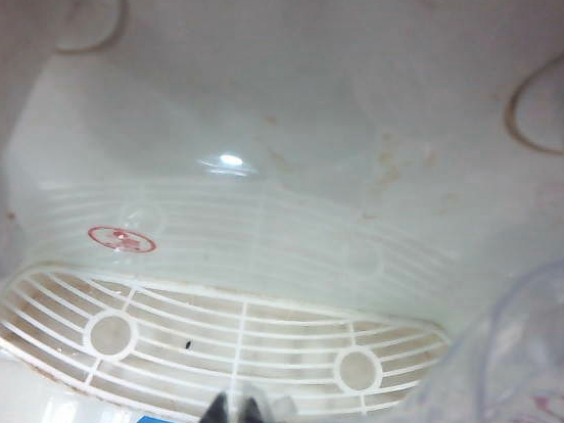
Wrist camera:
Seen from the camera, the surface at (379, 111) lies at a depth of 0.09 m.
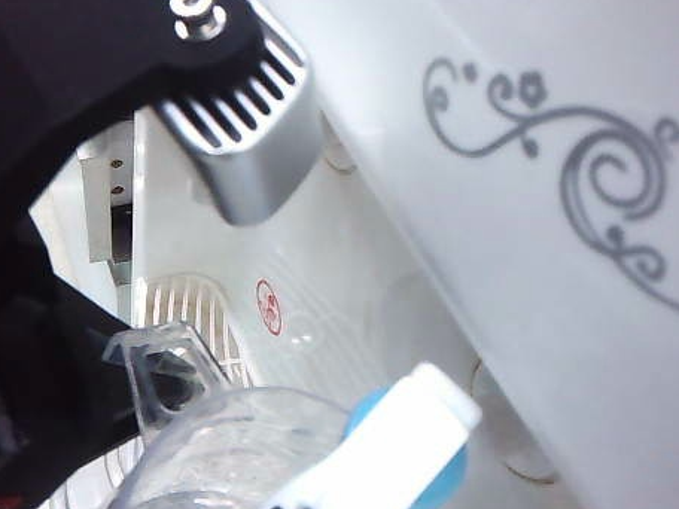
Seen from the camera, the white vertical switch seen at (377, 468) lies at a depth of 0.10 m.
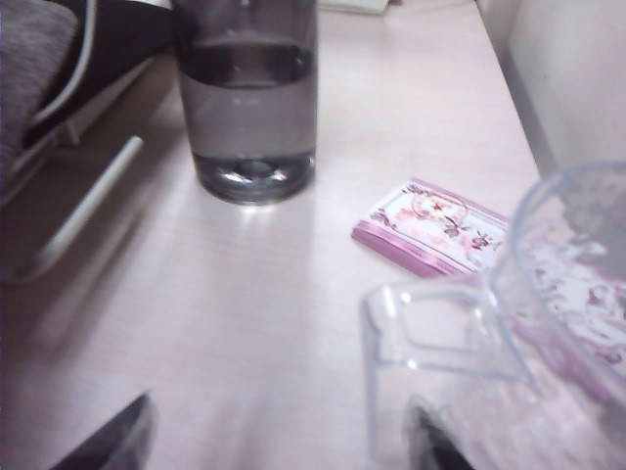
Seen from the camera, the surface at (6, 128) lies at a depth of 0.16 m.
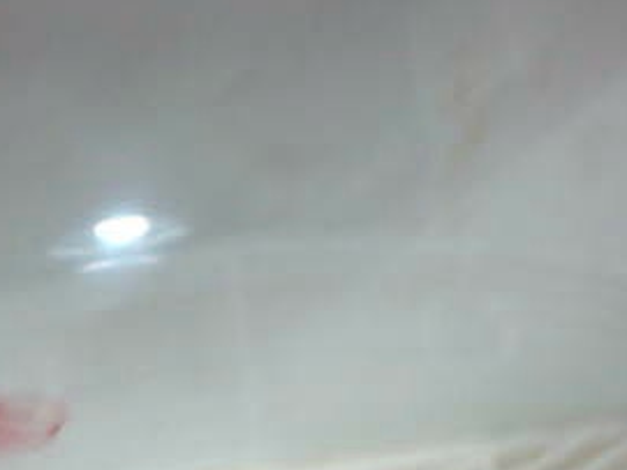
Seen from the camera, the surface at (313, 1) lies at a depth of 0.12 m.
